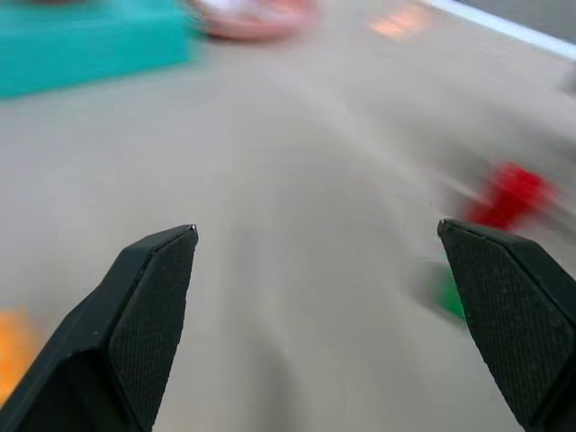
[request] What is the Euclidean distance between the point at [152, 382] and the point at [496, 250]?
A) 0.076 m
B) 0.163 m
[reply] A)
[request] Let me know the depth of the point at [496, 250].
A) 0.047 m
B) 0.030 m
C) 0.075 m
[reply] C)
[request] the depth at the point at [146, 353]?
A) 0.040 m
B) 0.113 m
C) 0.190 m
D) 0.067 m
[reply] D)
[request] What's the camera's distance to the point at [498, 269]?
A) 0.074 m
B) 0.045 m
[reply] A)
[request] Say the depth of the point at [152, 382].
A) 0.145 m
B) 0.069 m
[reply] B)
